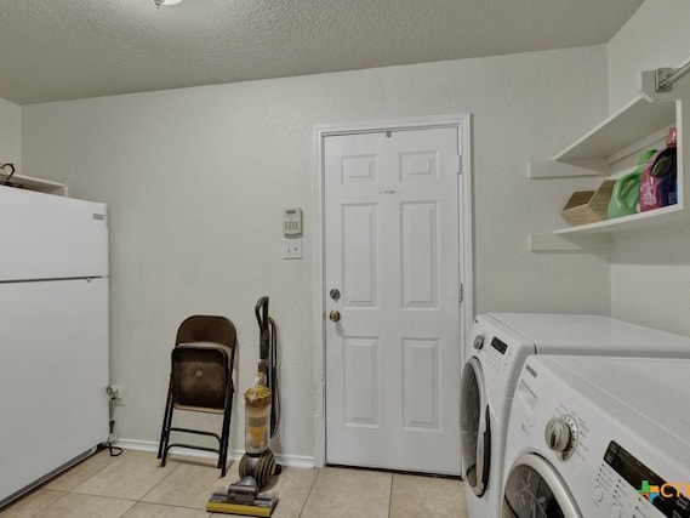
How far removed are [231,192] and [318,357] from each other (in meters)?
1.18

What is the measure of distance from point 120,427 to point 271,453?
46.3 inches

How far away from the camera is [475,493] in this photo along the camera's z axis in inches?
50.1

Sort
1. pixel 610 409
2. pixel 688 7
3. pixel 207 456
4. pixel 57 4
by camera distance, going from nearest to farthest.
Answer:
pixel 610 409, pixel 688 7, pixel 57 4, pixel 207 456

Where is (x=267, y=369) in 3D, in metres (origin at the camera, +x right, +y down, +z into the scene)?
(-0.45, 0.65, 2.08)

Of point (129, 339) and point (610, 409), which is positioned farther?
point (129, 339)

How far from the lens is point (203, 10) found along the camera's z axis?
5.36 feet

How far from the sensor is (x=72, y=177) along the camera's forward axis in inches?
100

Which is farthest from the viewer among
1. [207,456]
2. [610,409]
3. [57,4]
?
[207,456]

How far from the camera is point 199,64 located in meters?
2.09

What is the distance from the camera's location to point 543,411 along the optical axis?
782 millimetres

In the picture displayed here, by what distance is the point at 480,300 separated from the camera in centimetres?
196

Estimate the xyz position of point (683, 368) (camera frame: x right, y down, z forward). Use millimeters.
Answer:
(886, 286, 886)

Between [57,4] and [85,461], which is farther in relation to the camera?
[85,461]

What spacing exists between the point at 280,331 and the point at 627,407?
183 centimetres

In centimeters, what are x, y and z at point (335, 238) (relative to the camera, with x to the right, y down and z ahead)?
(-6, -13, 213)

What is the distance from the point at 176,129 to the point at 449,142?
1759 millimetres

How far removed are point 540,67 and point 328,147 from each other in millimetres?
1266

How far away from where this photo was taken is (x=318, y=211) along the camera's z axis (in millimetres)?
2127

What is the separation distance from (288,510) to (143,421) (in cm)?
125

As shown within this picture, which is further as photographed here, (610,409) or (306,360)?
(306,360)

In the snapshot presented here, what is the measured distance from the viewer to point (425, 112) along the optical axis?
2027mm

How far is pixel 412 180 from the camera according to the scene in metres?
2.03
